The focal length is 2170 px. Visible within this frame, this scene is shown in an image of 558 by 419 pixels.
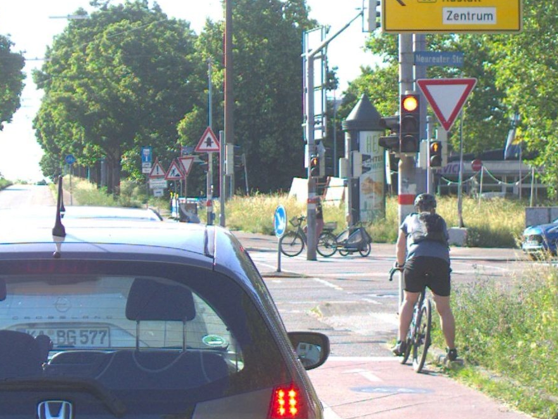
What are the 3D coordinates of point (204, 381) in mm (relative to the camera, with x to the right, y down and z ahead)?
(-251, 577, 7301)

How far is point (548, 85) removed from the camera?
79.8 metres

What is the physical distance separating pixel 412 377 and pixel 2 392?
1282 centimetres

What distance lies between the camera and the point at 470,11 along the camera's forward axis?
99.5 feet

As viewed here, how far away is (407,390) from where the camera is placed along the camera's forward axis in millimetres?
18770

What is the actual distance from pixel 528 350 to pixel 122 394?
11776 mm

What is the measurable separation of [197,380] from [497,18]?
77.1 feet

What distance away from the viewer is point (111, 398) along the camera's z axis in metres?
7.31

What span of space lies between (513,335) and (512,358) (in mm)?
242

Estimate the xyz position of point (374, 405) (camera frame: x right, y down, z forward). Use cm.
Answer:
(77, 157, 1758)

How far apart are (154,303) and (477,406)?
34.3 ft

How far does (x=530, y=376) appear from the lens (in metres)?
18.2

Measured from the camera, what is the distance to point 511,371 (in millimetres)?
19639

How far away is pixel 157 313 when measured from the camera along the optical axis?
291 inches

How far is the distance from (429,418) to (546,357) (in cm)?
189

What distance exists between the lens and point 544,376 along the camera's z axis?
1830 centimetres

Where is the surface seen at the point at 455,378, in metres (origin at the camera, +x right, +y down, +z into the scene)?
(1.63, 1.55, 20.19)

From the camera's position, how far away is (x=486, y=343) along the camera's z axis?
2154cm
